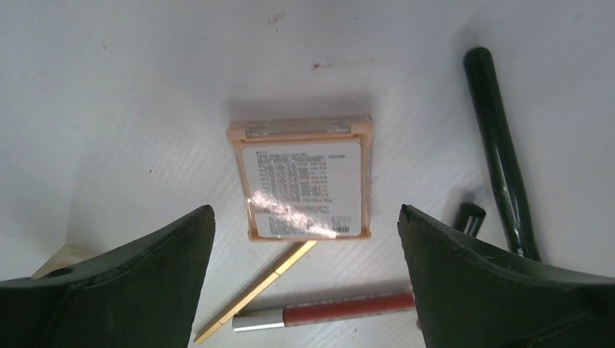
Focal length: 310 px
Ignoring sideways offset, the square tan compact seen at column 301, row 177 is ahead of the fingertips along the approach axis by 2 centimetres.
The straight-line distance between the gripper tips and the thin gold pencil seen at column 254, row 293 is 10 centimetres.
